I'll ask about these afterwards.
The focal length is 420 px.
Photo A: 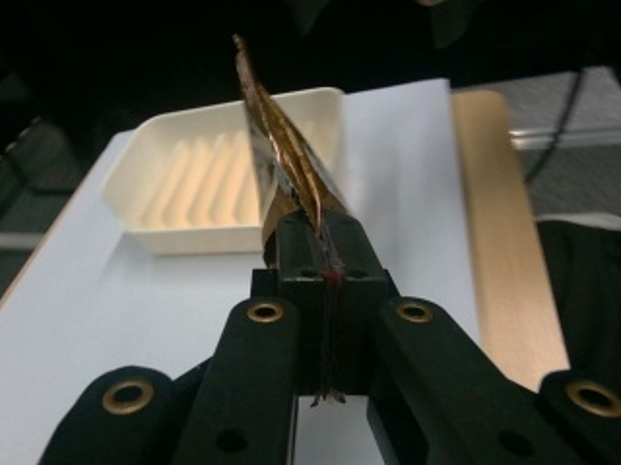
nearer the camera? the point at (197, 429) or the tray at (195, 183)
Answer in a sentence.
The point at (197, 429) is nearer the lens.

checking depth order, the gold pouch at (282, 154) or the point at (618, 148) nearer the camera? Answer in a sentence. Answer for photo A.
The gold pouch at (282, 154) is closer.

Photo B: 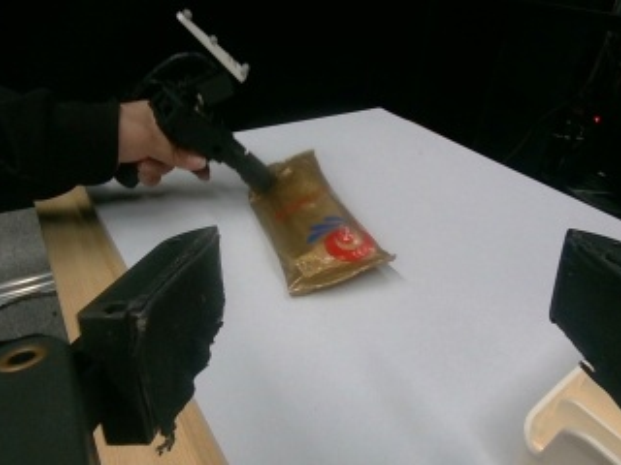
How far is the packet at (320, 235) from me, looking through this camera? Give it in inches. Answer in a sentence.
The depth is 14.8 in.

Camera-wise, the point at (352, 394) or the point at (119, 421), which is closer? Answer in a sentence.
The closer one is the point at (119, 421).

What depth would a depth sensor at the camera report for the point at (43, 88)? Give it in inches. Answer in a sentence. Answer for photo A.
I'd estimate 48.8 in.

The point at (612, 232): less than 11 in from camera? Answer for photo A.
no

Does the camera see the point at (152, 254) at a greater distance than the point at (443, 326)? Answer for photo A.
yes

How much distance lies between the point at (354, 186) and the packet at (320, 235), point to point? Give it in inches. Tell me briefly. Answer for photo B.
5.8 in

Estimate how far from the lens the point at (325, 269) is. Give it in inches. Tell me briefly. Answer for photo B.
Approximately 13.6 in.

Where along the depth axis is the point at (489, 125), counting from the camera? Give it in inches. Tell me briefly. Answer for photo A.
Somewhere near 19.2 in.

